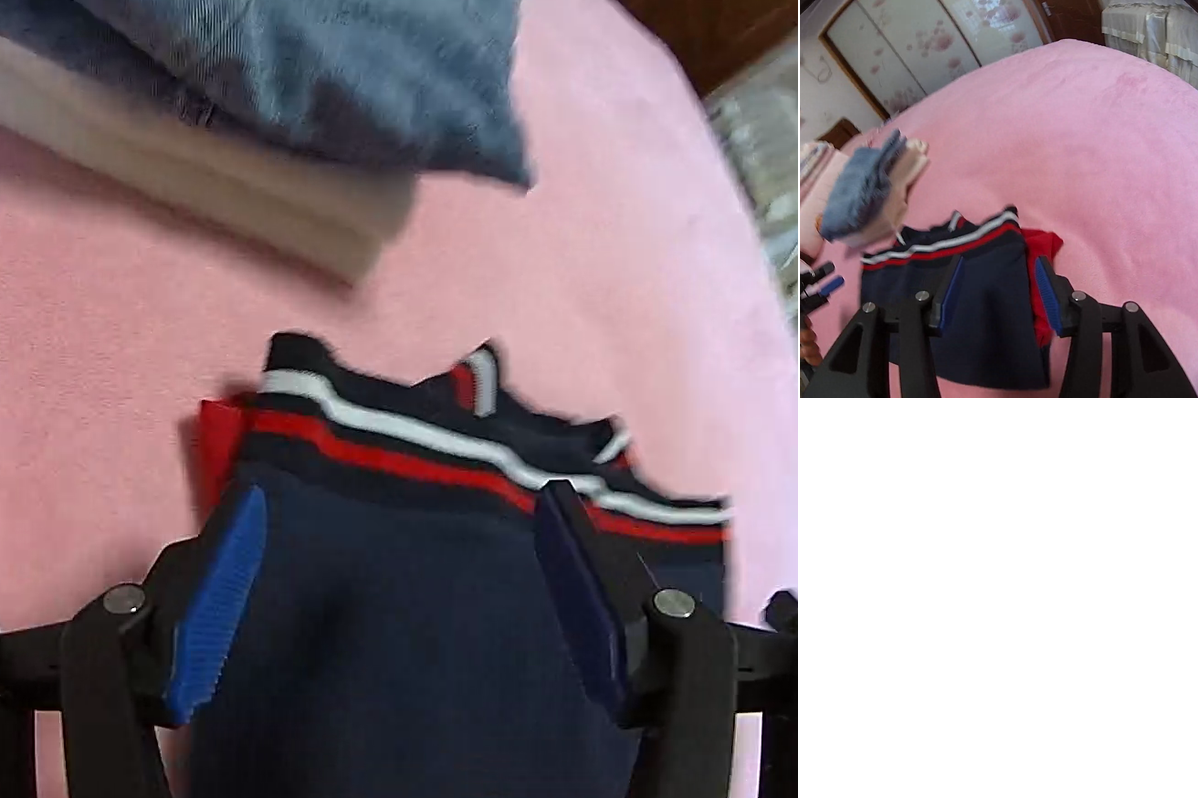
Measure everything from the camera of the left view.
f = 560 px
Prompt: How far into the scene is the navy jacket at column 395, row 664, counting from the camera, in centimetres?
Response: 17.5

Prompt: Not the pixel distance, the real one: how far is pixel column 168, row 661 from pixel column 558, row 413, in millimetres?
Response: 267

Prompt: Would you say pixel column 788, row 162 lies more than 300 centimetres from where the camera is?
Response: no

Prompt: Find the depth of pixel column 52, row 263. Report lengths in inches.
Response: 6.5

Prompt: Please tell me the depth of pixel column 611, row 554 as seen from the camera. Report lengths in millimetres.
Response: 87

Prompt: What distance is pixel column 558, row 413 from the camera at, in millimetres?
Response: 304

